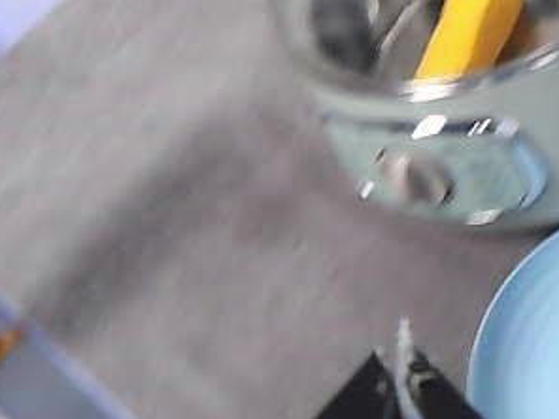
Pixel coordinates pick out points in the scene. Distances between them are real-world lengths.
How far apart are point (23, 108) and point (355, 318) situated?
0.452 meters

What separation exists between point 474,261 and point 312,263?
110mm

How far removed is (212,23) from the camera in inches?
30.17

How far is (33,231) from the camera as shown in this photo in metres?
0.701

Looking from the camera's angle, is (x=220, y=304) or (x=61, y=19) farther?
(x=61, y=19)

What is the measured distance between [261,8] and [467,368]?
16.32 inches

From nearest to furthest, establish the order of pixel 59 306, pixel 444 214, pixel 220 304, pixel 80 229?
1. pixel 444 214
2. pixel 220 304
3. pixel 59 306
4. pixel 80 229

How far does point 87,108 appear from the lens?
2.537ft

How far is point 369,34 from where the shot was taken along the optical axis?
0.531 m

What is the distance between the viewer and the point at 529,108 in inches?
14.94

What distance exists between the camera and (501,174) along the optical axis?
404 mm

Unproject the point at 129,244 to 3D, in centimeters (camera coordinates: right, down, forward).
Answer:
(-10.7, 2.5, 63.8)

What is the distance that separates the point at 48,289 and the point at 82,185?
0.098 m

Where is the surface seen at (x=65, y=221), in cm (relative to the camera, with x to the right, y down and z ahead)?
(-16.3, 0.9, 69.0)

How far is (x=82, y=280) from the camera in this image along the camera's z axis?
638 mm

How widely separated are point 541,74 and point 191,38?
0.452 meters

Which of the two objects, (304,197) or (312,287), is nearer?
(312,287)

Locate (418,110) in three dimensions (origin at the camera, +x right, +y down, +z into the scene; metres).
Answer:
(0.065, -0.047, 0.394)

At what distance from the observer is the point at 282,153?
0.620 meters

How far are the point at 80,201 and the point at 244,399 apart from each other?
263 millimetres

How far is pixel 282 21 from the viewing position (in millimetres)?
489

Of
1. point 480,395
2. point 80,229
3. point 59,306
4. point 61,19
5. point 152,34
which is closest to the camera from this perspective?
point 480,395

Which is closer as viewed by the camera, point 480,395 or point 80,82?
point 480,395
